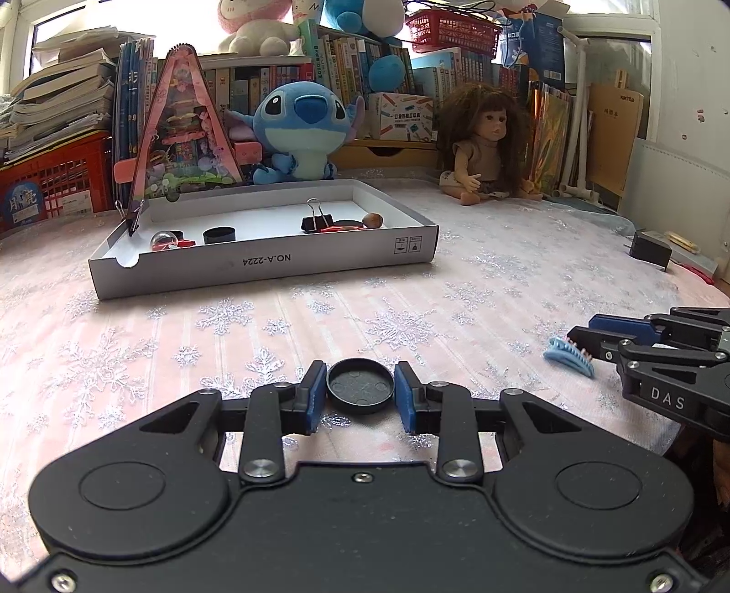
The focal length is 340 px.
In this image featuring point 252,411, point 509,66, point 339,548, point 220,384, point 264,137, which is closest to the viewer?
point 339,548

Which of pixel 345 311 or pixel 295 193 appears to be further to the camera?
pixel 295 193

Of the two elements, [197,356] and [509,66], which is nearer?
[197,356]

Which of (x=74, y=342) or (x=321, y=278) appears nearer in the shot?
(x=74, y=342)

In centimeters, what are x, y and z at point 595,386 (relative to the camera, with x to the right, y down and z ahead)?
(14.6, 6.2, 17.1)

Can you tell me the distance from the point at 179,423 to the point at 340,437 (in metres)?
0.079

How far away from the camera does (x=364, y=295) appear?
25.4cm

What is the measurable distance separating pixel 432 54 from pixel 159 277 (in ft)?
2.381

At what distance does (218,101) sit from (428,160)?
41.9cm

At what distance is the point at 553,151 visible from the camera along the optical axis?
716 millimetres

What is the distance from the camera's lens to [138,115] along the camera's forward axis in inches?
16.18

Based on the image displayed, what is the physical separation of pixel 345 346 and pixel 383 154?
0.507 meters

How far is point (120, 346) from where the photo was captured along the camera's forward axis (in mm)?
176

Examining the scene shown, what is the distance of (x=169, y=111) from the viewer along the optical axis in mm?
365

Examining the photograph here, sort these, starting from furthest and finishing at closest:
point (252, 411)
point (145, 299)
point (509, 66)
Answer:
point (509, 66) → point (145, 299) → point (252, 411)

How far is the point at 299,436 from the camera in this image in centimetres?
14.0

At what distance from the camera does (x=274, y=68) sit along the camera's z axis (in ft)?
1.640

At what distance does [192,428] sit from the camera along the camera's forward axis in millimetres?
71

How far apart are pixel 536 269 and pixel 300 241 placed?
238 millimetres

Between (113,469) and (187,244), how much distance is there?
29.0 centimetres

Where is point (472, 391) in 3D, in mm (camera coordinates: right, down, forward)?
(59, 56, 171)

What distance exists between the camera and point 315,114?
1.422 feet

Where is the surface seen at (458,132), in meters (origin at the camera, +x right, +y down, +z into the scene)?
(0.174, -0.285, 0.563)
